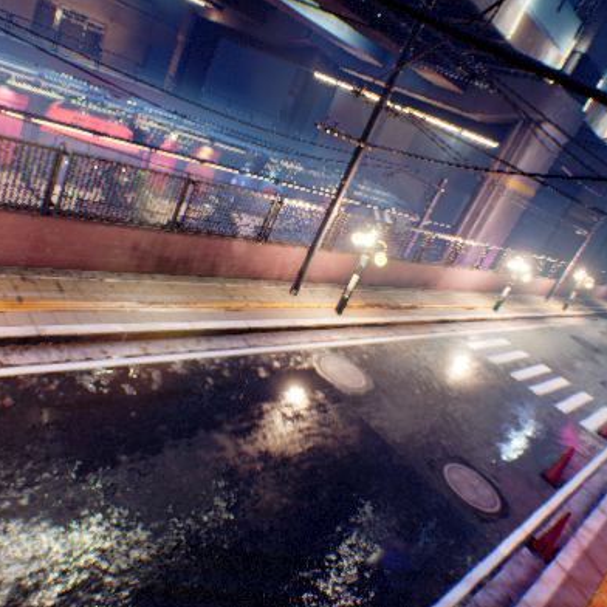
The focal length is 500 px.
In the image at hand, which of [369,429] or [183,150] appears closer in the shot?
[369,429]

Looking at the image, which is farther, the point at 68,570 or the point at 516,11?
the point at 516,11

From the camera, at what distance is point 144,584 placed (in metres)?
4.98

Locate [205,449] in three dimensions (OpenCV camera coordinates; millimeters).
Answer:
(-1368, 1990, 6927)

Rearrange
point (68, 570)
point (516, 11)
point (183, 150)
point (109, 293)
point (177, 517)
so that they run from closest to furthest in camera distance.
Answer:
point (68, 570)
point (177, 517)
point (109, 293)
point (516, 11)
point (183, 150)

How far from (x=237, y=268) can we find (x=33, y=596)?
8281mm

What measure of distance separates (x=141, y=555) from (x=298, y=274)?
8298 millimetres

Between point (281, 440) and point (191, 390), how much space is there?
161 cm

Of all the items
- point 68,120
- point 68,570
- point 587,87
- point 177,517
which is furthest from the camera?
point 68,120

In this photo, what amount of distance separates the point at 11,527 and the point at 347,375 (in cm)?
696

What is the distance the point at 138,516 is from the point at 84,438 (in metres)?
1.26

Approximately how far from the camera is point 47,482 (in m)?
5.45

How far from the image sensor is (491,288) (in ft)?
78.3

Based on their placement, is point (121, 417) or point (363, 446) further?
point (363, 446)

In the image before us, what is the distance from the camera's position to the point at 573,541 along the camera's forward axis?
334 inches

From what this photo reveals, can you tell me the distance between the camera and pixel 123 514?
552 cm

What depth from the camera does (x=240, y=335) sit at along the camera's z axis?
33.4ft

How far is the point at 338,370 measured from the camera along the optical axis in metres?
10.7

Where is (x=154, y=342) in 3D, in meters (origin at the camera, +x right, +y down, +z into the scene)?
(-2.62, 0.66, 8.60)

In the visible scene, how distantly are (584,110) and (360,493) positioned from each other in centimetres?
2590

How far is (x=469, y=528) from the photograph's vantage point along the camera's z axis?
26.1 feet

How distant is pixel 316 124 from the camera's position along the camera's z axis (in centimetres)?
1042

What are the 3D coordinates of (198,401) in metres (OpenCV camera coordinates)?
(-1.64, 1.50, 7.77)
